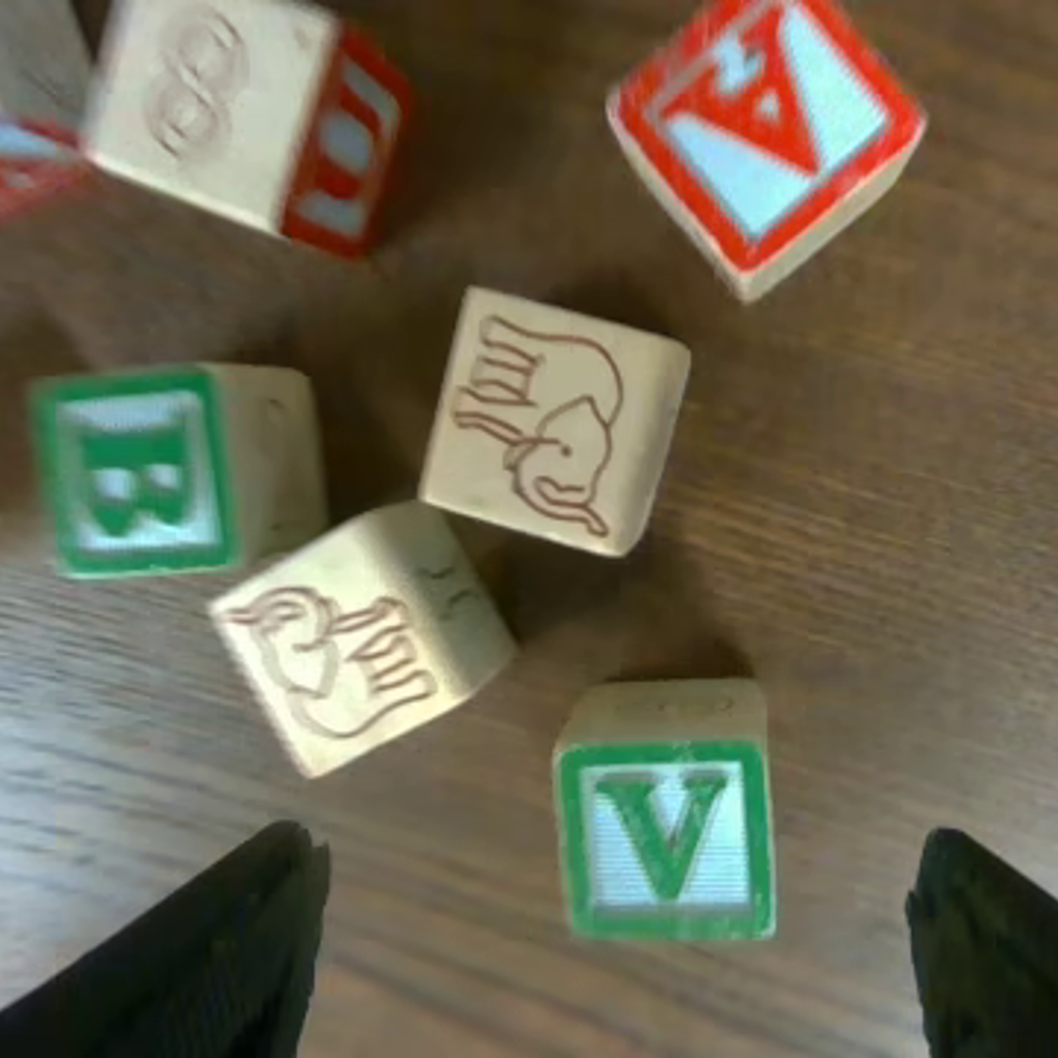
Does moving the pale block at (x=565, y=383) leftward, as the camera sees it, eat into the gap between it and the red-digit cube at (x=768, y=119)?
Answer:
no
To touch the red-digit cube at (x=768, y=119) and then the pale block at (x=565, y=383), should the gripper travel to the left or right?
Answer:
left
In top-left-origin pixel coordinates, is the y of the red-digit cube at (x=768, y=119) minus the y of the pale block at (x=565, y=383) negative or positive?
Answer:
negative
